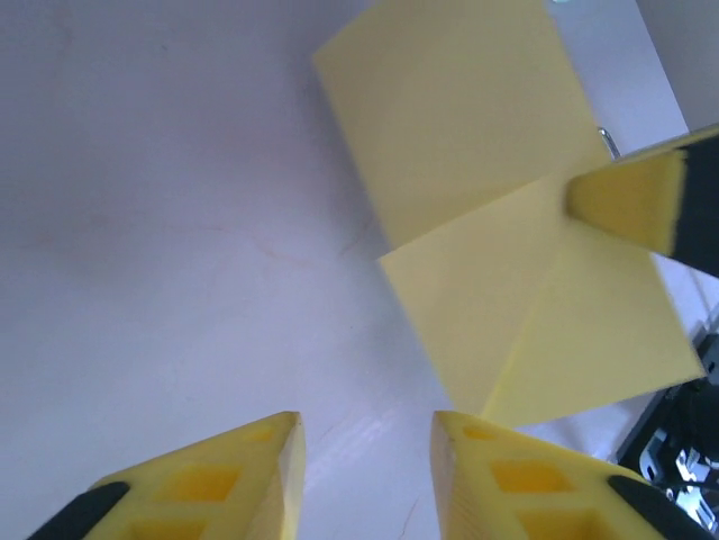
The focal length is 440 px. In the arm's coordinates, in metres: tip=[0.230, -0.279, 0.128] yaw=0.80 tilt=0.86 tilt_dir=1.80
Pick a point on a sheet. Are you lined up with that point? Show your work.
Sheet: at (472, 169)
Spot straight below the gripper: (225, 408)
Error right in the picture ≈ 0.074 m
Error up in the picture ≈ 0.095 m
Picture right, in the arm's axes = (cos(yaw), sin(yaw)) = (cos(0.80), sin(0.80)) = (0.697, 0.717)
Picture up, in the arm's axes = (-sin(yaw), cos(yaw)) = (-0.717, 0.697)
Move = error right × picture right + error up × picture up = 0.074 × (0.697, 0.717) + 0.095 × (-0.717, 0.697) = (-0.017, 0.119) m
Target = tip + move = (0.230, -0.279) + (-0.017, 0.119) = (0.213, -0.160) m
Distance to move = √((-0.017)² + 0.119²) = 0.120 m
Lined up (within 0.02 m)? 0.120 ≥ 0.02, so no
